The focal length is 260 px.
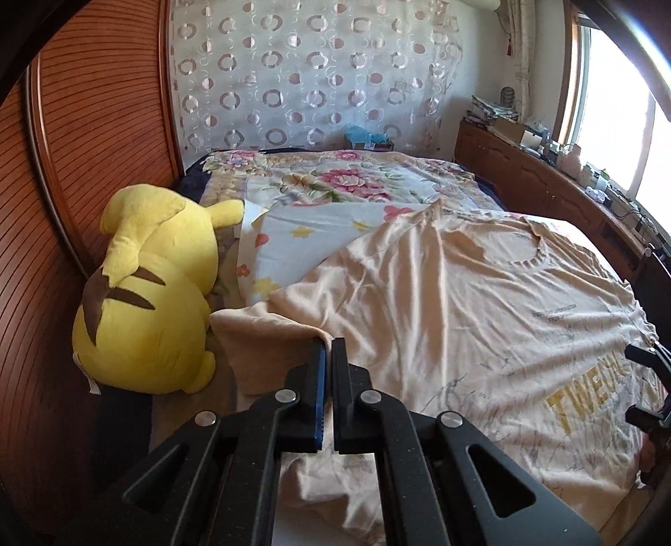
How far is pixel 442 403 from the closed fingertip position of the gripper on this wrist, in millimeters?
93

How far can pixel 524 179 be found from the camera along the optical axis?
122.1cm

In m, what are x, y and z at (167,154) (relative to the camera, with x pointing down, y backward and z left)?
(-0.525, -0.821, 0.664)

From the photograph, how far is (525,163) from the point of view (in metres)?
1.170

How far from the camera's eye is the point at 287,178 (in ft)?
3.222

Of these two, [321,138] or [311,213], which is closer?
[311,213]

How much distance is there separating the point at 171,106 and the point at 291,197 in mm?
697

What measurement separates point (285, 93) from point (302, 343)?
6.302ft

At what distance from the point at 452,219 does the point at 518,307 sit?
151mm

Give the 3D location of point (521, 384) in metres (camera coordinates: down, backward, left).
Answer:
(0.083, -0.156, -0.157)

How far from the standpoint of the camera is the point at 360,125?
1.703m

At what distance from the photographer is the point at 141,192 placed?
1.051 ft

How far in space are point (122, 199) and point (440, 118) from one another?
2.207 m

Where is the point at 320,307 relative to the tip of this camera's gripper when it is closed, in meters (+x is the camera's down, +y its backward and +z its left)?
(-0.015, -0.073, 0.006)

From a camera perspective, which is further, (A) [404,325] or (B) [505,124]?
(B) [505,124]

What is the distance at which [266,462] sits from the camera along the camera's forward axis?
0.050 m

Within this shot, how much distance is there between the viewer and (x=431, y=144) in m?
1.821

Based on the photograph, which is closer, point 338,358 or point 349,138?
point 338,358

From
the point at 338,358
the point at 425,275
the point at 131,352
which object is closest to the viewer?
the point at 338,358

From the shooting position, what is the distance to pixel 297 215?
31.3 cm

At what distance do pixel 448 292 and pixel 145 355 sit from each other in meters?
0.370

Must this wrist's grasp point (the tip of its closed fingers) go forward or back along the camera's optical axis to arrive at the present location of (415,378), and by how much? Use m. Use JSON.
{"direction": "forward", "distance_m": 0.032}

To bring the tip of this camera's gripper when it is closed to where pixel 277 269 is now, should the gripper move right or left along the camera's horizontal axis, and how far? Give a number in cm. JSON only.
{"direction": "left", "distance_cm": 4.8}

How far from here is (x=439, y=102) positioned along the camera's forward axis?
1550mm

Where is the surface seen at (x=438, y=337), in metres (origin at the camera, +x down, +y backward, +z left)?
(0.043, -0.184, -0.085)

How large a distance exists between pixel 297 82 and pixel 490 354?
6.363 feet

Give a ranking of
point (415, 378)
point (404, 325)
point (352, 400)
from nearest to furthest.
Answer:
point (352, 400)
point (415, 378)
point (404, 325)
